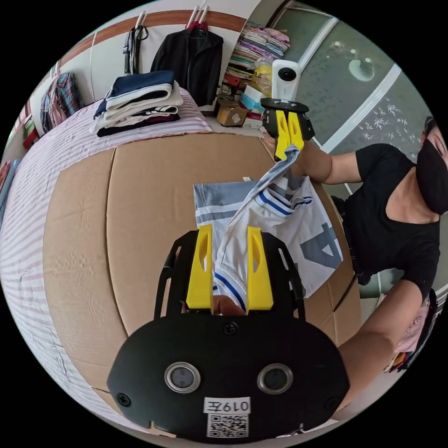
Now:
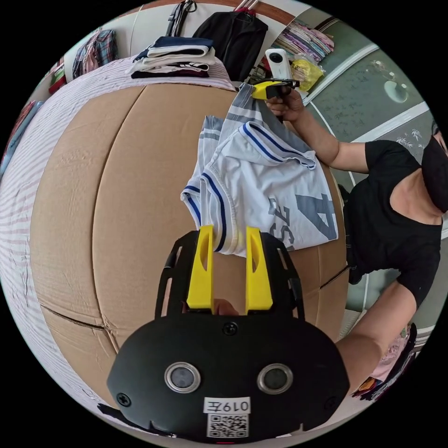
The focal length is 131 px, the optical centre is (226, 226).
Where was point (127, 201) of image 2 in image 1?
[148, 307]
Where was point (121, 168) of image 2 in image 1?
[127, 273]
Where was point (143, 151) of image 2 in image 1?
[142, 250]
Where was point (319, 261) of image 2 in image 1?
[330, 291]
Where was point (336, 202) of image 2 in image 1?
[336, 222]
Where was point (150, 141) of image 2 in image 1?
[144, 235]
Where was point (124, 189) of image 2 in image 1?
[140, 296]
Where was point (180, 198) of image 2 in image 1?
hidden
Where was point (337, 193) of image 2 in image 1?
[335, 211]
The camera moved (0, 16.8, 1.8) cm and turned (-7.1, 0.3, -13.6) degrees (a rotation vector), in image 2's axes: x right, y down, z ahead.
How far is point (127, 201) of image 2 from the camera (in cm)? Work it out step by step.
Match in image 1: (148, 307)
Lens distortion: too large to triangulate
Depth by eye ≈ 24.2 cm
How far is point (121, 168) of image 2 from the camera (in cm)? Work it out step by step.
Match in image 1: (127, 273)
Lens distortion: too large to triangulate
Depth by eye ≈ 24.5 cm
